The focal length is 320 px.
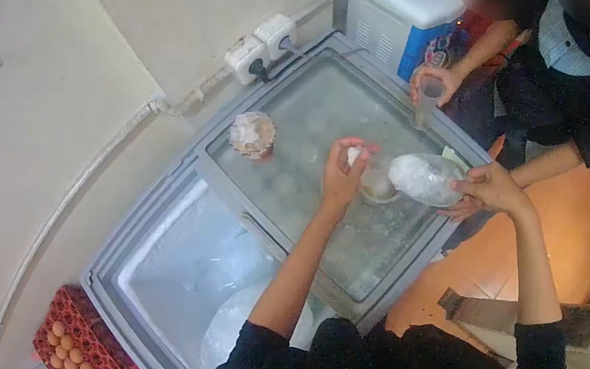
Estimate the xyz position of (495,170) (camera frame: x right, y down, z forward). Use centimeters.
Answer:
(29.8, -2.3, 41.6)

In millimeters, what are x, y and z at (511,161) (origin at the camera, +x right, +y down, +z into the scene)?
(606, -72, 759)

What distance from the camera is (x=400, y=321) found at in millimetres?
1266

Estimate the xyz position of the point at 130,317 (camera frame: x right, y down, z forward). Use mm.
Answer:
(-410, 302, 651)

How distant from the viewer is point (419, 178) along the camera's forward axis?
1.683 ft

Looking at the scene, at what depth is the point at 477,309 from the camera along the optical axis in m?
1.191

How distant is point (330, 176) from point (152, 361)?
22.28 inches

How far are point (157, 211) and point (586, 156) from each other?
94.7 cm

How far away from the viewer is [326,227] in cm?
49.7

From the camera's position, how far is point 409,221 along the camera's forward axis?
24.67 inches

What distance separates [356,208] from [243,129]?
27.3 cm

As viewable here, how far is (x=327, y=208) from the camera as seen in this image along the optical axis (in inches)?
19.77

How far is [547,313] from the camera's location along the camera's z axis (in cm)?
30.5

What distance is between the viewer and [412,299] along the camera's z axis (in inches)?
51.38

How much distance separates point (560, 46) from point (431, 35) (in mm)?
378

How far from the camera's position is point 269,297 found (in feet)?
1.437

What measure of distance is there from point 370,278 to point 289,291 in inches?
8.96
